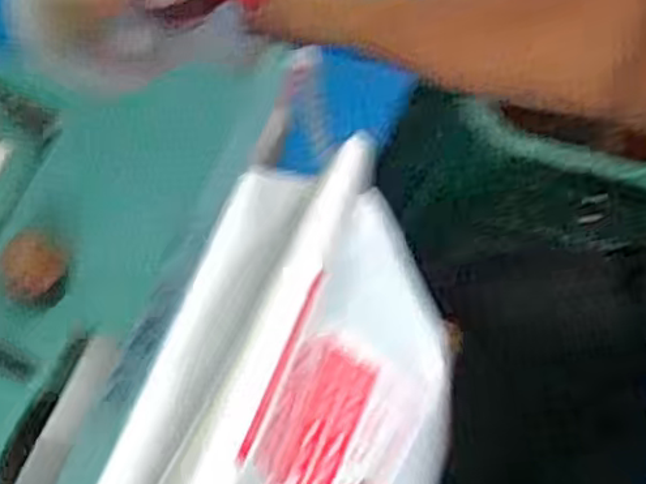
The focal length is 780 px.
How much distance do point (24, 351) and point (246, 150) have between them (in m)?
0.177

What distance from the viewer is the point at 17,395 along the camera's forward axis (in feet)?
1.156

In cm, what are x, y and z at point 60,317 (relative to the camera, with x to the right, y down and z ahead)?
(-12.8, 3.7, 36.5)

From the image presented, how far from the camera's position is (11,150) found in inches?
15.98

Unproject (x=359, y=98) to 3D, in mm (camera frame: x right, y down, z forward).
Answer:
(25, -119, 677)

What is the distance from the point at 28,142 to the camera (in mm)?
413

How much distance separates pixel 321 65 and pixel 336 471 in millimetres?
359

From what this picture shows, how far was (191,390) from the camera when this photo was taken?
15.26 inches

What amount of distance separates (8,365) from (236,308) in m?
0.123

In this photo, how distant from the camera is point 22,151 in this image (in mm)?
409

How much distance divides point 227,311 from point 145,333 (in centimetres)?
5.7

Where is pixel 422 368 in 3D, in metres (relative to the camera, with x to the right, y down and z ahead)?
(0.050, 0.069, 0.445)

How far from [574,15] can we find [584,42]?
18mm

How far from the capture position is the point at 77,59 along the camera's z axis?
64.8cm

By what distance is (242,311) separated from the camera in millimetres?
411

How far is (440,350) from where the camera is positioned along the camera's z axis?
45.4cm

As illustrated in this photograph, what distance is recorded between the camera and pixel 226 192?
442 mm

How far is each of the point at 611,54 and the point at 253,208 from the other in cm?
21.3
